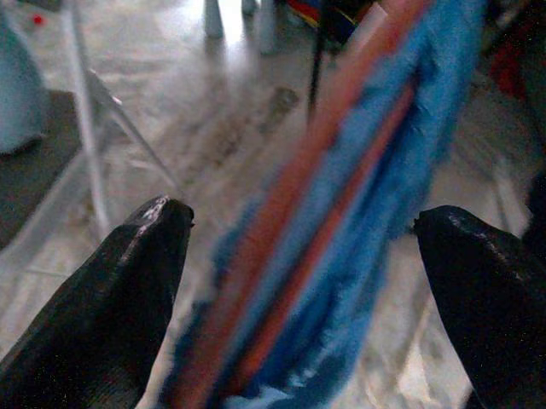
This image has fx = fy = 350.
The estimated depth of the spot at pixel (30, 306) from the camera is 31.4 inches.
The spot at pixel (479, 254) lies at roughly 3.0 inches from the camera.
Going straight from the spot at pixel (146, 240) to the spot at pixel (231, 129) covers 40.7 inches.
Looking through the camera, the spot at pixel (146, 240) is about 2.8 inches away.
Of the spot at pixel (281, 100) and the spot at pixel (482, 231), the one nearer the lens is the spot at pixel (482, 231).
